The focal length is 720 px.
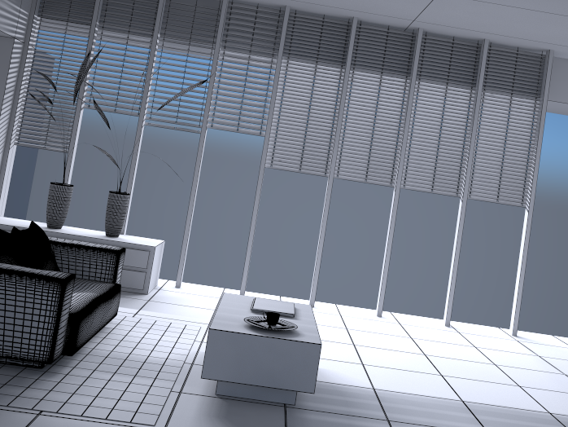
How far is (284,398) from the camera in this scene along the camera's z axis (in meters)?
4.34

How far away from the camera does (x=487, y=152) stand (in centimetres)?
762

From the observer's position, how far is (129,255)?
6.89 metres

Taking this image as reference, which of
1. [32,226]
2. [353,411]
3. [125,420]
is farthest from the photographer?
[32,226]

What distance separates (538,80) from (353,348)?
3.70 m

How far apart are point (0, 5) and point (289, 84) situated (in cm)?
289

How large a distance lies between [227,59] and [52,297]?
13.1ft

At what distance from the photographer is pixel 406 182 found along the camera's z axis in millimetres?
7609

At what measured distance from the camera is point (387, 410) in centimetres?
450

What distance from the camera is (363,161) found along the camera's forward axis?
7582 millimetres

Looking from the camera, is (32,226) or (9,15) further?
(9,15)

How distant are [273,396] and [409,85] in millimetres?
4192

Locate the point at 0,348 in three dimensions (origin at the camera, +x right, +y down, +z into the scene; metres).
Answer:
(-1.57, 0.73, 4.20)

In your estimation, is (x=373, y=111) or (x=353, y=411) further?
(x=373, y=111)

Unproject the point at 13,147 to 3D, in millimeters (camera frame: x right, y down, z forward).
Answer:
(-2774, -691, 7505)

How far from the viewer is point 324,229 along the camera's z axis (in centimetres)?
750

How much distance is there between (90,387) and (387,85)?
183 inches

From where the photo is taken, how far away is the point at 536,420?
474 cm

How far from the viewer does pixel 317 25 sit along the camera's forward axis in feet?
24.6

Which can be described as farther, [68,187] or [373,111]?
[373,111]

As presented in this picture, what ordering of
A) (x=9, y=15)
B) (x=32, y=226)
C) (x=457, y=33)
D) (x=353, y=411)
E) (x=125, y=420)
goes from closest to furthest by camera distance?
(x=125, y=420), (x=353, y=411), (x=32, y=226), (x=9, y=15), (x=457, y=33)

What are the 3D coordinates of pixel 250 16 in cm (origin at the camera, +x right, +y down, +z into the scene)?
(-36, -209, 749)

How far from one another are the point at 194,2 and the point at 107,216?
2486mm
